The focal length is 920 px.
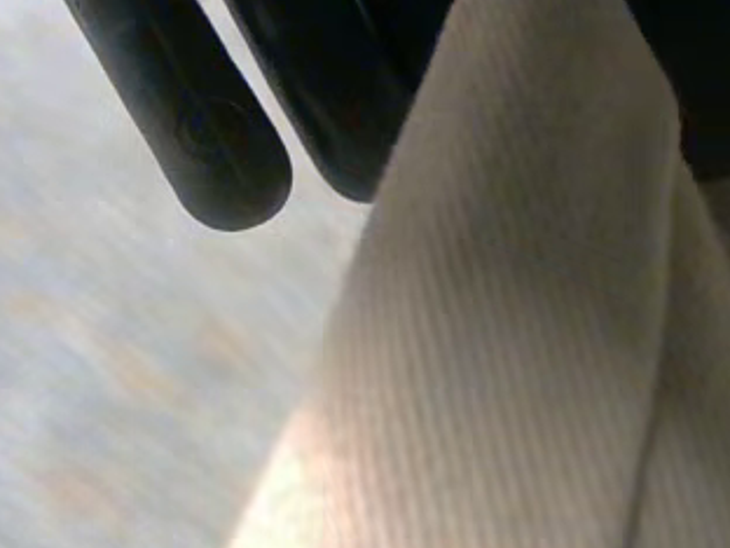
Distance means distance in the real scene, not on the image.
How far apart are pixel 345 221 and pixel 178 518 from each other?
0.832 ft

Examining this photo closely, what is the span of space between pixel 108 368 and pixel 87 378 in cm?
1.6

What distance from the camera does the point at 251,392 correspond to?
720mm

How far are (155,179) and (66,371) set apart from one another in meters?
0.155

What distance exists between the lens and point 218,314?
71.7 centimetres

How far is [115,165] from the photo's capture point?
2.319 ft

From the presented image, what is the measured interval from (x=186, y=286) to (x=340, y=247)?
0.119 metres

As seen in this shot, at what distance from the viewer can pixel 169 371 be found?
0.714m

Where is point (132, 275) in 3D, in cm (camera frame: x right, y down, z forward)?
(-17.1, 0.0, 71.1)

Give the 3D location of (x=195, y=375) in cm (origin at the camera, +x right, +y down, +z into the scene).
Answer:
(-12.5, 7.5, 71.6)

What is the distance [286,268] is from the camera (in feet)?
2.366

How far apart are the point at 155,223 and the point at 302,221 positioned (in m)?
0.109

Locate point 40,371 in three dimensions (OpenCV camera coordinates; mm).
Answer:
(-234, 70, 707)

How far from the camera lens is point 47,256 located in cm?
70.5

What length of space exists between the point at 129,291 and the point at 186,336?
0.053 m

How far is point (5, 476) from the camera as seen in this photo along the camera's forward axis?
2.319ft

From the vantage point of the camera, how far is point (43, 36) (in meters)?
0.698

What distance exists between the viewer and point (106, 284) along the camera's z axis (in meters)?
0.709
